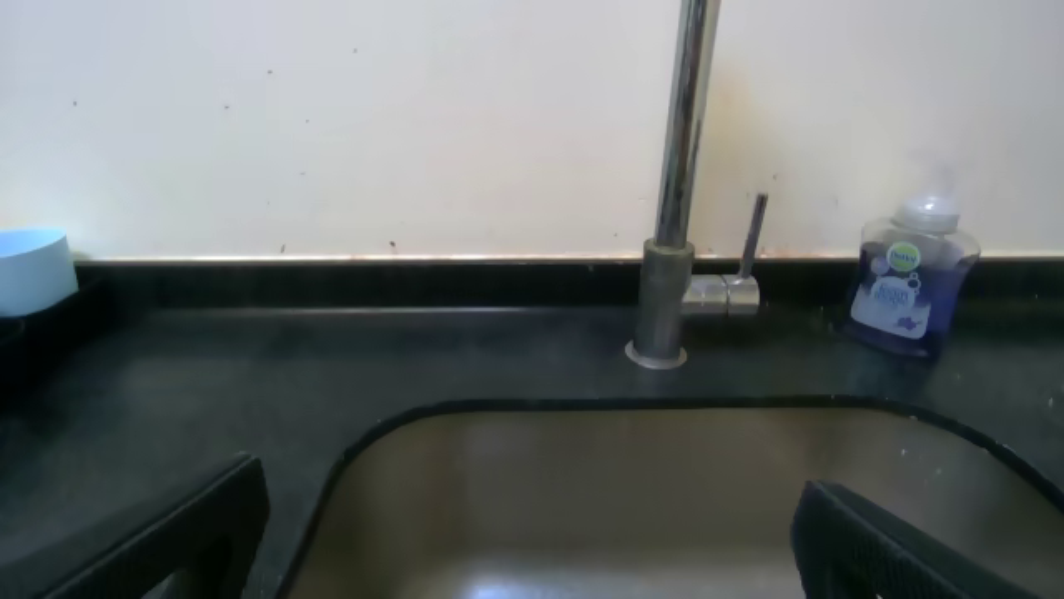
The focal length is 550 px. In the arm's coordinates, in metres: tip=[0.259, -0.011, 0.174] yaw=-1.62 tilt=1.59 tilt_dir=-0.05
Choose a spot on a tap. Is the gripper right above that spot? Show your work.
Tap: at (679, 183)
Going straight down, the gripper lands: below the picture
Error right in the picture ≈ 0.097 m
Error up in the picture ≈ 0.303 m
Picture right, in the arm's axes = (cos(yaw), sin(yaw)) = (cos(-1.62), sin(-1.62)) = (-0.049, -0.999)
Picture up, in the arm's axes = (-sin(yaw), cos(yaw)) = (0.999, -0.049)
Move = error right × picture right + error up × picture up = 0.097 × (-0.049, -0.999) + 0.303 × (0.999, -0.049) = (0.298, -0.112) m
Target = tip + move = (0.259, -0.011) + (0.298, -0.112) = (0.557, -0.123) m
Distance to move = √(0.298² + (-0.112)²) = 0.318 m
Lined up (within 0.02 m)? 0.318 ≥ 0.02, so no
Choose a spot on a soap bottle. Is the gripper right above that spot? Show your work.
Soap bottle: at (906, 275)
Going straight down, the gripper lands: below the picture
Error right in the picture ≈ 0.290 m
Error up in the picture ≈ 0.325 m
Picture right, in the arm's axes = (cos(yaw), sin(yaw)) = (cos(-1.62), sin(-1.62)) = (-0.049, -0.999)
Picture up, in the arm's axes = (-sin(yaw), cos(yaw)) = (0.999, -0.049)
Move = error right × picture right + error up × picture up = 0.290 × (-0.049, -0.999) + 0.325 × (0.999, -0.049) = (0.310, -0.306) m
Target = tip + move = (0.259, -0.011) + (0.310, -0.306) = (0.569, -0.317) m
Distance to move = √(0.310² + (-0.306)²) = 0.436 m
Lined up (within 0.02 m)? 0.436 ≥ 0.02, so no
